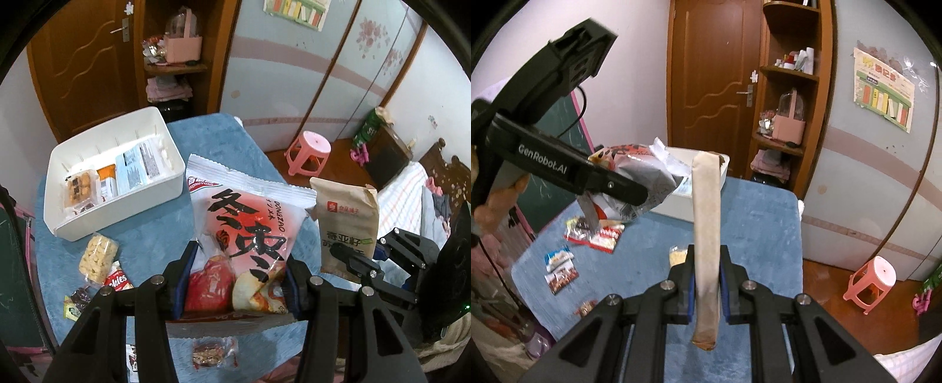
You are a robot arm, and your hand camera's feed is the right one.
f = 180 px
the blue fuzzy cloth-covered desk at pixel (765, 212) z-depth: 47 cm
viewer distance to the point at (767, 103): 120 cm
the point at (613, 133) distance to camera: 110 cm
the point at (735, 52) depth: 105 cm
